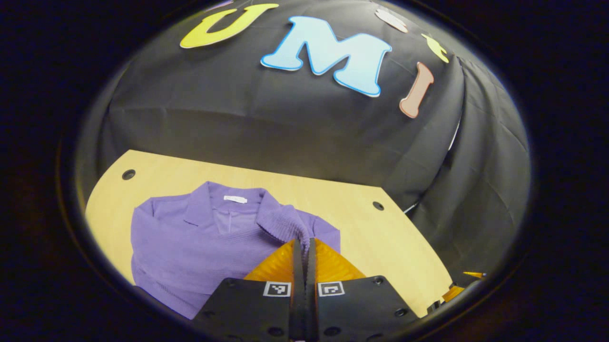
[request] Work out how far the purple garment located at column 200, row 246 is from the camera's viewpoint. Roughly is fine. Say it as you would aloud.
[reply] Nineteen centimetres
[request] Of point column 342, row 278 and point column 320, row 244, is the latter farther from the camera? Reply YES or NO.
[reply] YES
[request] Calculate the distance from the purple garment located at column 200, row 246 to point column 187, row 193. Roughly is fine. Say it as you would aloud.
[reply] Eighteen centimetres
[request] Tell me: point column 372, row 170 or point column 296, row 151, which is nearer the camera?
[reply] Point column 296, row 151
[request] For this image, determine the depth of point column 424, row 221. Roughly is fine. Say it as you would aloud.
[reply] Sixty-two centimetres
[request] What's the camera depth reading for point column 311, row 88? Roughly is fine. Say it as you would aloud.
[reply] Thirty-eight centimetres
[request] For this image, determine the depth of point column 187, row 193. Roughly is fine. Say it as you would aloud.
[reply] Thirty centimetres
